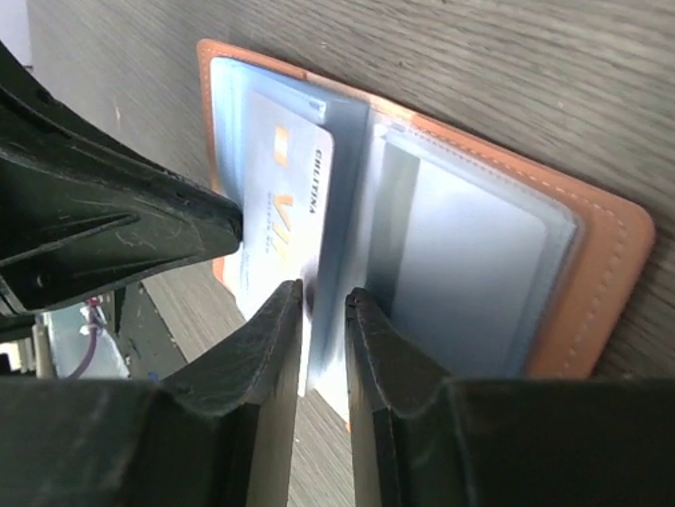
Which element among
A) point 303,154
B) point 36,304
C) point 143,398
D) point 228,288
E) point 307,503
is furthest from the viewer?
point 228,288

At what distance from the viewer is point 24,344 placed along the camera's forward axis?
4.072 ft

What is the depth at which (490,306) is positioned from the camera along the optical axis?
113mm

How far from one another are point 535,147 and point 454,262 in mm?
30

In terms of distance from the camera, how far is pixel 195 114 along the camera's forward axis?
0.760 feet

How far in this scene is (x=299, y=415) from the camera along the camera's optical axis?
20.5cm

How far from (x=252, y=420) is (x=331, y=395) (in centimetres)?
11.3

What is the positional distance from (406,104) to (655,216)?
2.46 inches

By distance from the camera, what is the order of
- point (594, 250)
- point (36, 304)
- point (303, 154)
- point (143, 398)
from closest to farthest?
point (143, 398) → point (594, 250) → point (303, 154) → point (36, 304)

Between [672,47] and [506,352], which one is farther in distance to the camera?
[506,352]

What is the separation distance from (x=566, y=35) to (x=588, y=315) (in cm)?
5.2

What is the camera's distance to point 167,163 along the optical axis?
272 mm

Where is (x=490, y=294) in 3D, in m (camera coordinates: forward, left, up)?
(0.112, -0.032, -0.009)

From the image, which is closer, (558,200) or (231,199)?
(558,200)

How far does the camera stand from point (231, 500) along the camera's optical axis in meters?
0.063

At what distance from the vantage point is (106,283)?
18.8cm

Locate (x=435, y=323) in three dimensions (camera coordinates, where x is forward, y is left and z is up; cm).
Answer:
(12.6, -2.3, -1.7)

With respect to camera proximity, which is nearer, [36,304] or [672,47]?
[672,47]

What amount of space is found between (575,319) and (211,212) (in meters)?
0.126

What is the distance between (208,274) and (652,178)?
0.205 meters

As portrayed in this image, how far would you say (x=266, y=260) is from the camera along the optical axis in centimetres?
17.8

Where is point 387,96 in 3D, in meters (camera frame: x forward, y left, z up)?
(0.133, -0.013, 0.040)

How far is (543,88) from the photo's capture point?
0.325 ft
